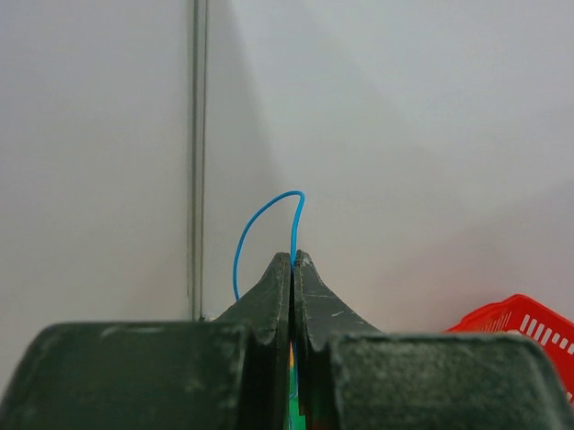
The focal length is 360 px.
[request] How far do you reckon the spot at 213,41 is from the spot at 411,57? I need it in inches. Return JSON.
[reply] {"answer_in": 14.6}
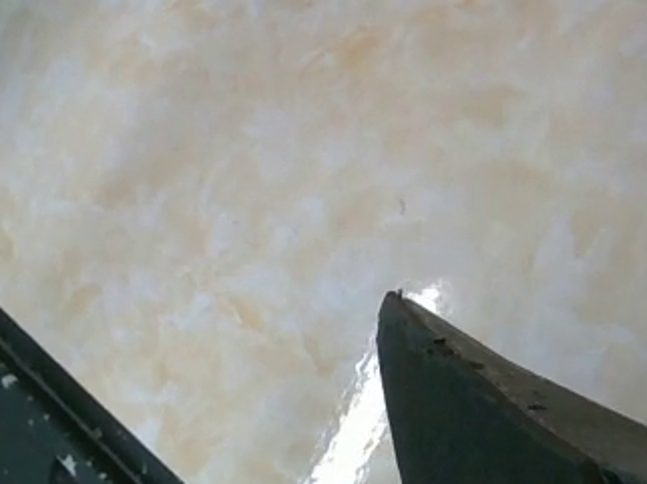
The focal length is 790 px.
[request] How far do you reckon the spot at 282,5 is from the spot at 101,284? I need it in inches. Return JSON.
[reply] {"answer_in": 5.8}
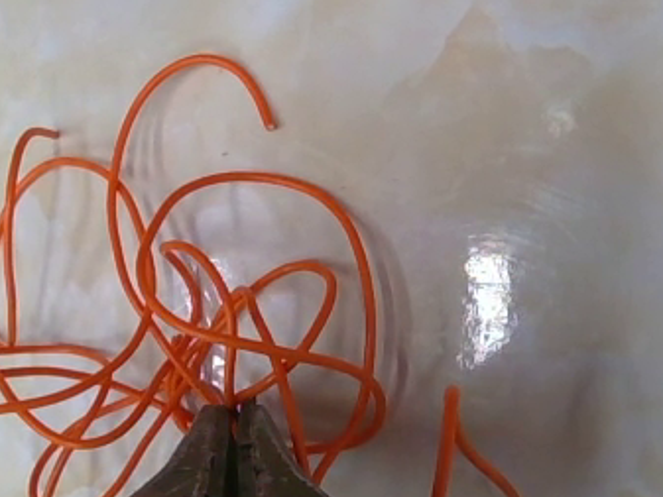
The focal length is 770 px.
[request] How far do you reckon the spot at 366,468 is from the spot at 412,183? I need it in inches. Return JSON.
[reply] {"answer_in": 2.1}
